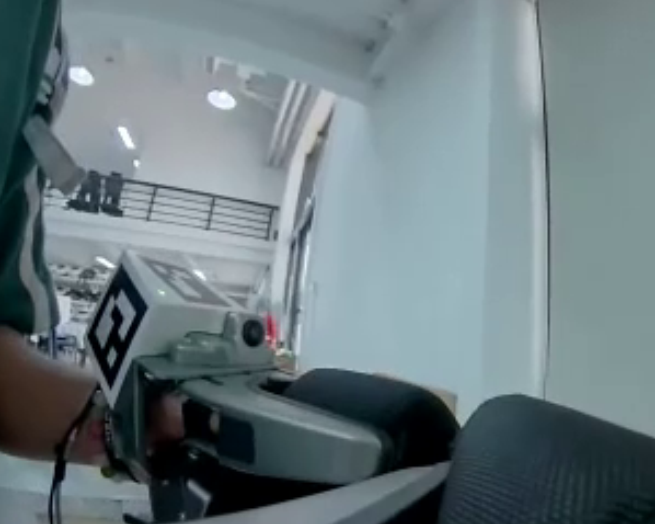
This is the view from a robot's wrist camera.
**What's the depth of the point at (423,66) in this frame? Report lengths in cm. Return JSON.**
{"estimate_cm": 153}

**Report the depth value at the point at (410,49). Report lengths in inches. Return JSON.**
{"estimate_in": 70}

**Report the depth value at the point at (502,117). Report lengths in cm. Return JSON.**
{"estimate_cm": 91}

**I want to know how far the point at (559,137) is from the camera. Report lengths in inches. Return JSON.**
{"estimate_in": 34}

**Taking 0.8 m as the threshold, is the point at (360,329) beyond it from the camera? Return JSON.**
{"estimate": true}

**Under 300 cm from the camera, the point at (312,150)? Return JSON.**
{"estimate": false}

